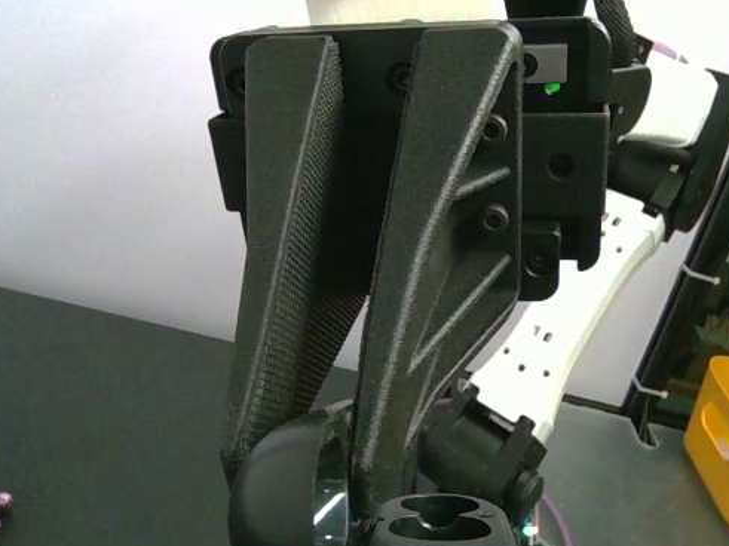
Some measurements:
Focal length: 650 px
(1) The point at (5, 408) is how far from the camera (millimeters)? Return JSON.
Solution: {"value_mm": 599}
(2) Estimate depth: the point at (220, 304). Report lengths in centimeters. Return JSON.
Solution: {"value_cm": 81.8}
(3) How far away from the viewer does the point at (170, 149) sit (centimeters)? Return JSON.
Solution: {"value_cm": 75.3}
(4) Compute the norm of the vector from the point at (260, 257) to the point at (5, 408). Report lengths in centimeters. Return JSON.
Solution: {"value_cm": 57.4}
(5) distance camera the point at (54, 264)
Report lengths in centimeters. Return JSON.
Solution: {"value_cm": 82.2}
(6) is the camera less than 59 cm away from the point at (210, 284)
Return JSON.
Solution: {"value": false}
